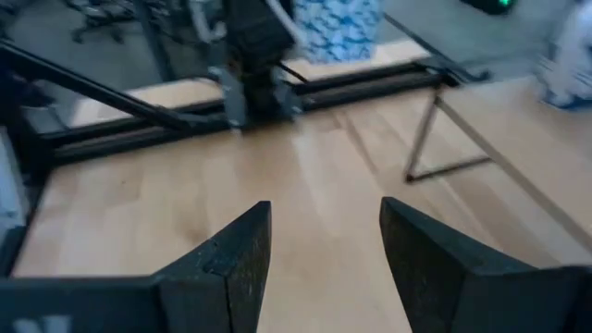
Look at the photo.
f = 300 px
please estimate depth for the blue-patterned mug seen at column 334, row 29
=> 10.8 inches.
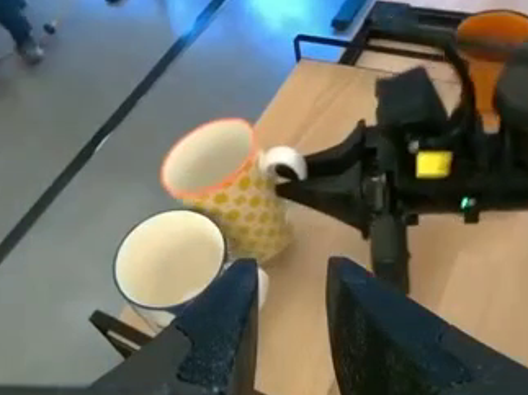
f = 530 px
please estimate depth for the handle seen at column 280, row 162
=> 15.8 inches.
